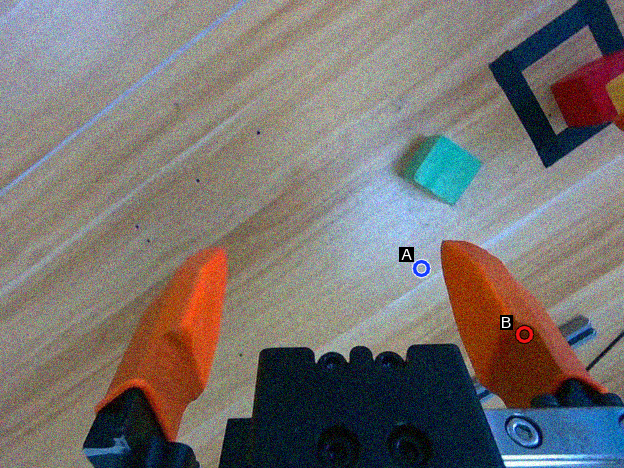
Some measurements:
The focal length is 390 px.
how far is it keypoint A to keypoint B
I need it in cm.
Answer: About 26.2 centimetres
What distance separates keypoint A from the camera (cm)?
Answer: About 35.1 centimetres
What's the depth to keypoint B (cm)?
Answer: About 9.4 centimetres
